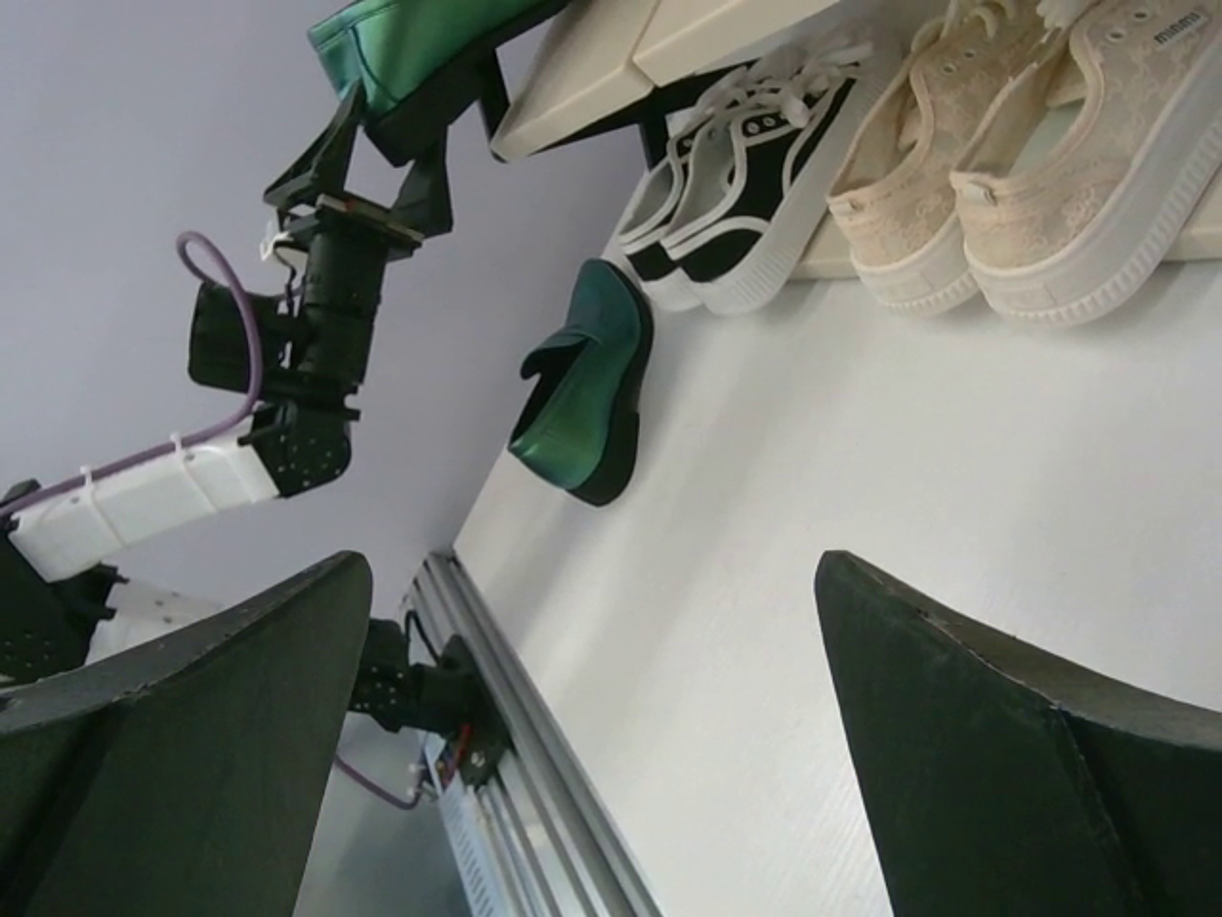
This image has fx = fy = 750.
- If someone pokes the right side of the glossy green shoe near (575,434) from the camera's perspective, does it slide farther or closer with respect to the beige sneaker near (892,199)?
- farther
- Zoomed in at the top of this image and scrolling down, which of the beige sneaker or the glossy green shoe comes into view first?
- the beige sneaker
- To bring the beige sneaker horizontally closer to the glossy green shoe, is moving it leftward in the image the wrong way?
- no
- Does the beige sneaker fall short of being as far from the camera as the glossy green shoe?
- yes
